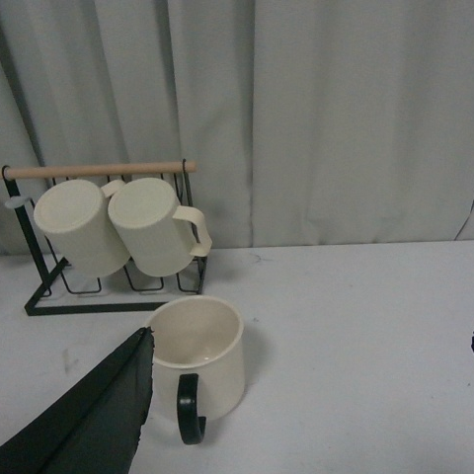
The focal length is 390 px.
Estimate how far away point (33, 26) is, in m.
0.428
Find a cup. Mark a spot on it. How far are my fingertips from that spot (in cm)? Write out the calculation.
Where the fingertips would meet: pixel (297, 330), depth ≈ 10.0 cm
Cup: pixel (192, 387), depth ≈ 30.1 cm
Forward = object depth - fingertip depth = 30.1 - 10.0 = 20.1 cm
Right of the fingertips ≈ -6.5 cm
Down from the fingertips ≈ 9.0 cm
Distance = √(forward² + right² + down²) = √(20.1² + (-6.5)² + 9.0²) = 23.0 cm
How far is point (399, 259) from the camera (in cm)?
61.0
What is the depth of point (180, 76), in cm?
45.8
